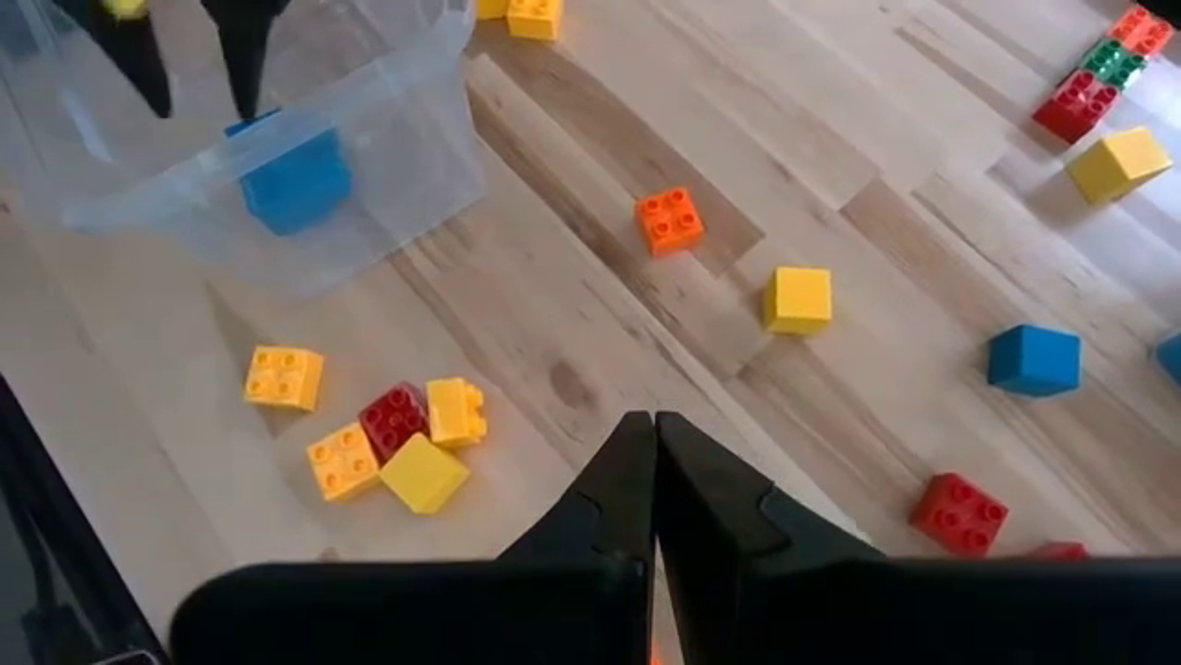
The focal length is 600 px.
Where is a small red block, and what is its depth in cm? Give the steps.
Location: (956, 516)
Edges: (940, 544), (977, 489)
Span in the image = sqrt((977 - 940)^2 + (544 - 489)^2) = 66 px
Physical span ≈ 3.4 cm
Distance = focal length * physical span / span in the image = 600 * 3.4 / 66 = 30.9 cm
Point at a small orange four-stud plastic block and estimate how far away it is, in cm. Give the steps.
Location: (667, 211)
Edges: (660, 194), (681, 250)
Span in the image = sqrt((681 - 660)^2 + (250 - 194)^2) = 60 px
Physical span ≈ 3.6 cm
Distance = focal length * physical span / span in the image = 600 * 3.6 / 60 = 36.0 cm
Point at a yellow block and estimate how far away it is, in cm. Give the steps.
Location: (798, 296)
Edges: (764, 301), (831, 301)
Span in the image = 831 - 764 = 67 px
Physical span ≈ 3.5 cm
Distance = focal length * physical span / span in the image = 600 * 3.5 / 67 = 31.3 cm
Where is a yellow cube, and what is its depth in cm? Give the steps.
Location: (1126, 159)
Edges: (1103, 139), (1133, 188)
Span in the image = sqrt((1133 - 1103)^2 + (188 - 139)^2) = 57 px
Physical span ≈ 3.3 cm
Distance = focal length * physical span / span in the image = 600 * 3.3 / 57 = 34.7 cm
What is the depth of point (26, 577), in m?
0.302
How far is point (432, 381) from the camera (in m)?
0.349
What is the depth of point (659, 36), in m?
0.418
